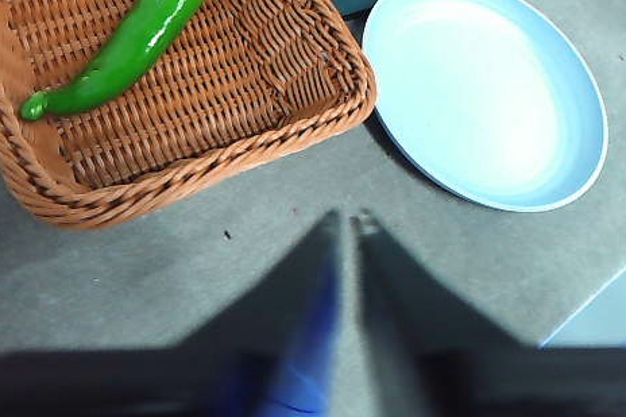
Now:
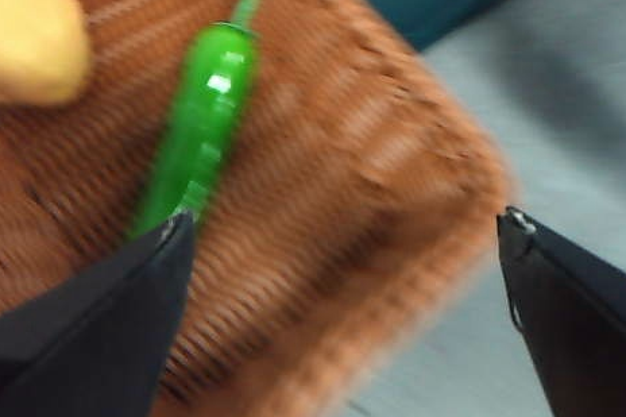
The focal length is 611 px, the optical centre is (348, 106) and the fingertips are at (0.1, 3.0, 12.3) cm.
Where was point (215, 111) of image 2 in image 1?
[175, 2]
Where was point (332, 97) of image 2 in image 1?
[259, 21]
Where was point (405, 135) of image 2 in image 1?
[307, 51]
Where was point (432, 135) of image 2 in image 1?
[327, 53]
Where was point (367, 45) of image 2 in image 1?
out of view
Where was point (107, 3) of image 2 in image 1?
out of view
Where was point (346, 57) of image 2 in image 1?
out of view
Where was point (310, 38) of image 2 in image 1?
out of view
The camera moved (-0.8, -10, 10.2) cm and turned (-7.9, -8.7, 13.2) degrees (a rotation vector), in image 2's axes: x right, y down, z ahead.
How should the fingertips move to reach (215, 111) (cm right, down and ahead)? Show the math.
In image 1: (175, 2)
Lens distortion: small
Corrected for the turn = (175, 2) rotated by (7.9, 8.7, -13.2) degrees = (239, -49)
Parallax in y = -49 - 111 = -160 px
Pixels from centre = -49 - 106 = -155 px
Depth = (focal length × move down - pixels from centre × move ahead) / parallax = (611 × (-10) - (-155) × 10.2) / (-160) = (-6110 - (-1581)) / (-160) = -4529 / (-160) = 28.3 cm
Right of the camera = (x - centre x) × depth / focal length = (215 - 348) × 28.3 / 611 = -6.2 cm
Down from the camera = (y - centre y) × depth / focal length = (111 - 106) × 28.3 / 611 = 0.2 cm
Offset = (right, down, depth) - fingertips = (-6.2, 0.2, 28.3) - (0.1, 3.0, 12.3) = (-6.3, -2.8, 16.0) cm
Between the fingers? no
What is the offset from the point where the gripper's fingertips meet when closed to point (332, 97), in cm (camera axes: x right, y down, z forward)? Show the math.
In image 1: (259, 21)
Lens distortion: small
Corrected for the turn = (259, 21) rotated by (7.9, 8.7, -13.2) degrees = (324, -52)
Parallax in y = -52 - 97 = -149 px
Pixels from centre = -52 - 106 = -158 px
Depth = (focal length × move down - pixels from centre × move ahead) / parallax = (611 × (-10) - (-158) × 10.2) / (-149) = (-6110 - (-1611.6)) / (-149) = -4498.4 / (-149) = 30.2 cm
Right of the camera = (x - centre x) × depth / focal length = (332 - 348) × 30.2 / 611 = -0.8 cm
Down from the camera = (y - centre y) × depth / focal length = (97 - 106) × 30.2 / 611 = -0.4 cm
Offset = (right, down, depth) - fingertips = (-0.8, -0.4, 30.2) - (0.1, 3.0, 12.3) = (-0.9, -3.4, 17.9) cm
Between the fingers? no
